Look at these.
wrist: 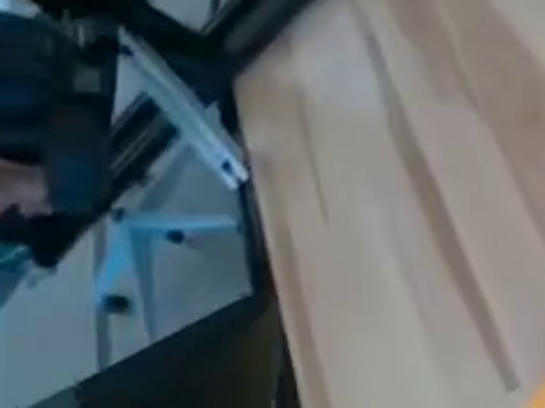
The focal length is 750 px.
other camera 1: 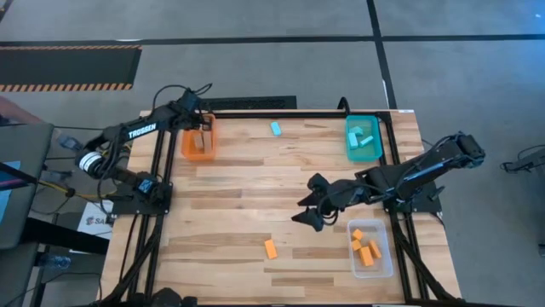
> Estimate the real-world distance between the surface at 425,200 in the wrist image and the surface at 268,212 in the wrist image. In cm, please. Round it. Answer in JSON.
{"result_cm": 15}
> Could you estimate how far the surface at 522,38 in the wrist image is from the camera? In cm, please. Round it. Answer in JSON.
{"result_cm": 43}
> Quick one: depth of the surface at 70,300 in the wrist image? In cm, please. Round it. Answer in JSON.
{"result_cm": 271}
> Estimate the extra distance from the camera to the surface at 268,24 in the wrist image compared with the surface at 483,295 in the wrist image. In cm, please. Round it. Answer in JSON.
{"result_cm": 25}
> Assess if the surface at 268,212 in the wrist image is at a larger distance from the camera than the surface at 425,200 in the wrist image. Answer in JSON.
{"result": true}
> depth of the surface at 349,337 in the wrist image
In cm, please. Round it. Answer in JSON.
{"result_cm": 46}
